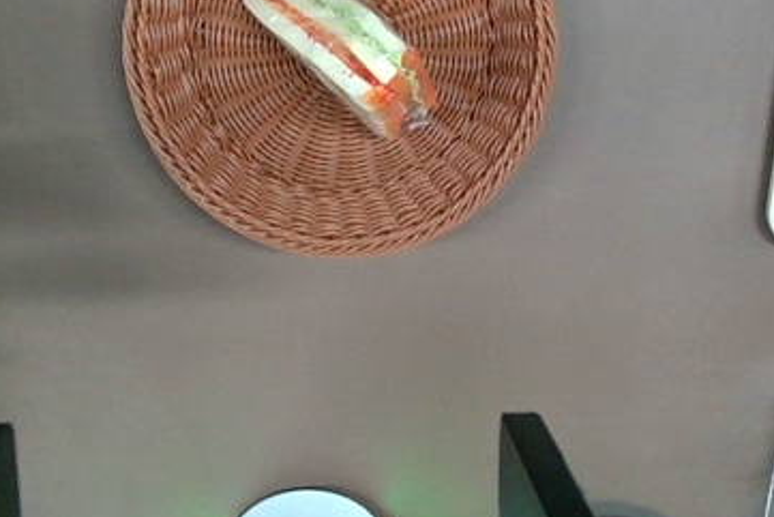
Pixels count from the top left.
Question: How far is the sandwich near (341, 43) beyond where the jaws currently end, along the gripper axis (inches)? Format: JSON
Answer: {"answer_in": 14.3}

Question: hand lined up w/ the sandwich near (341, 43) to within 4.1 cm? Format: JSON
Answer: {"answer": false}

